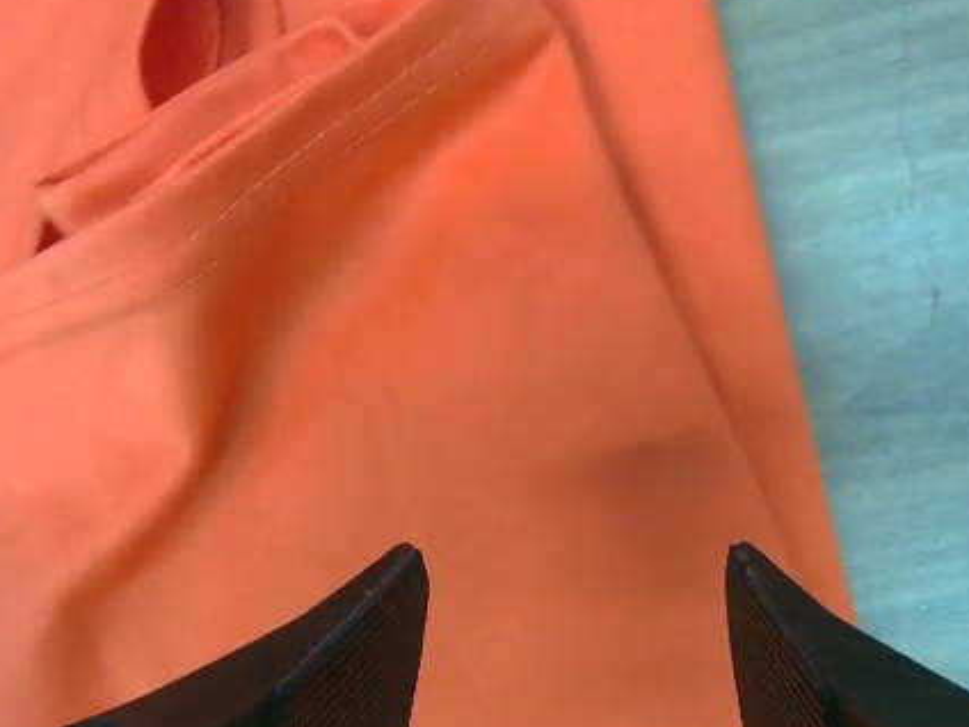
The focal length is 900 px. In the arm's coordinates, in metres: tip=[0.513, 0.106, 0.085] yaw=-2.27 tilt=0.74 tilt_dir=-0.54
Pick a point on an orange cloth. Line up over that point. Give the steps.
Orange cloth: pixel (314, 225)
Spot straight below the gripper: (612, 503)
Gap right in the image: about -0.059 m
Gap up in the image: about 0.060 m
Image right, in the arm's axes = (cos(yaw), sin(yaw)) = (cos(-2.27), sin(-2.27)) = (-0.644, -0.765)
Image up, in the arm's axes = (-sin(yaw), cos(yaw)) = (0.765, -0.644)
Move = gap right * image right + gap up * image up = -0.059 * (-0.644, -0.765) + 0.060 * (0.765, -0.644) = (0.084, 0.006) m
New position = tip + move = (0.513, 0.106) + (0.084, 0.006) = (0.597, 0.112) m
Length of the move = sqrt(0.084^2 + 0.006^2) = 0.084 m
Lined up to begin with (within 0.02 m)? 0.084 >= 0.02, so no
